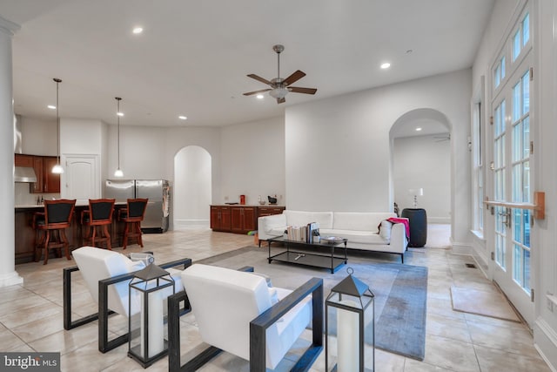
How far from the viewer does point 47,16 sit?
322 centimetres

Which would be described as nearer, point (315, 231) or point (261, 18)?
point (261, 18)

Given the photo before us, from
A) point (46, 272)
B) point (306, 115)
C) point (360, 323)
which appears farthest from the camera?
point (306, 115)

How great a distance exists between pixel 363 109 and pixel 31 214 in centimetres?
658

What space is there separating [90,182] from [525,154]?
921 cm

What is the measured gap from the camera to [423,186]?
996 cm

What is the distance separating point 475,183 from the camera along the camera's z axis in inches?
178

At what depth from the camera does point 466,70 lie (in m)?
4.79

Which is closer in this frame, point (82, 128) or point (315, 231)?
point (315, 231)

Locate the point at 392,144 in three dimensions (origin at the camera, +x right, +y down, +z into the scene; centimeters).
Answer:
(255, -94, 598)

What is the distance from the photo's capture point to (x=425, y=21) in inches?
136

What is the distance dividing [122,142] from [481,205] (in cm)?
931

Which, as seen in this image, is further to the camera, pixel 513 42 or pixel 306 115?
pixel 306 115

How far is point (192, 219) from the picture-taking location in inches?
371

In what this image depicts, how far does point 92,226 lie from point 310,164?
473 cm

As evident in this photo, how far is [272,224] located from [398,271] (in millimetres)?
2640

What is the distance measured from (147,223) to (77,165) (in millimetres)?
2481

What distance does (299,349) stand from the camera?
1.99 meters

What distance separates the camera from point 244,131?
8.36 metres

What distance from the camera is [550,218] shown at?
1.76 m

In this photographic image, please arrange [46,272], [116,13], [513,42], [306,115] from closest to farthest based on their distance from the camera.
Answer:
[513,42], [116,13], [46,272], [306,115]

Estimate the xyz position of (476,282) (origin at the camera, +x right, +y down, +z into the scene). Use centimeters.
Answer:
(250, 122, 337)

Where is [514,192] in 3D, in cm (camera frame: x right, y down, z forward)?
(233, 7, 262)
